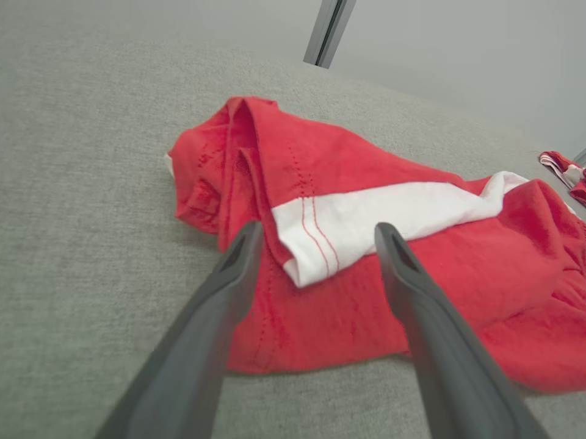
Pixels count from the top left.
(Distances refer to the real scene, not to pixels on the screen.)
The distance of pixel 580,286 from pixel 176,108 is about 273 millimeters.
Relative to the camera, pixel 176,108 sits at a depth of 203 millimeters.
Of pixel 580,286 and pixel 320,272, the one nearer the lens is pixel 320,272.
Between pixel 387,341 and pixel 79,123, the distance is 192 millimeters.
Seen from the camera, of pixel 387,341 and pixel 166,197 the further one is pixel 166,197.
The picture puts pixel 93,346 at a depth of 110 millimeters.
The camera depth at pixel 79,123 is 171 millimeters.
